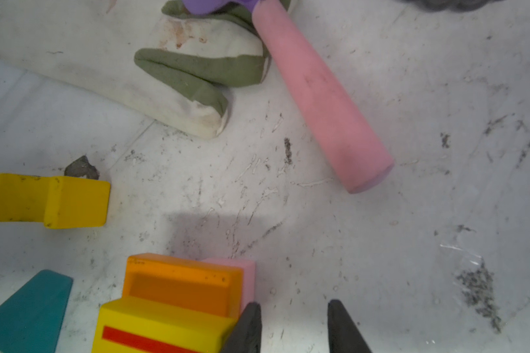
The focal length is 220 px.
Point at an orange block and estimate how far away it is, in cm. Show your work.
Pixel: (196, 286)
Opposite edges: (125, 275), (241, 294)
Span in the image = √((241 - 125)² + (294 - 275)²) = 118 px
Real span ≈ 5.9 cm
Distance from the camera = focal length · real span / span in the image = 220 · 5.9 / 118 = 11.0 cm
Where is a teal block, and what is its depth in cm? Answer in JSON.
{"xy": [35, 326], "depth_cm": 13.5}
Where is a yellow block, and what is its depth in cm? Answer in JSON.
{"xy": [64, 201], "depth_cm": 12.8}
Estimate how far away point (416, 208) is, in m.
0.114
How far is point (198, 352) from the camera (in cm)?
8.3
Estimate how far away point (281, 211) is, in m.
0.128
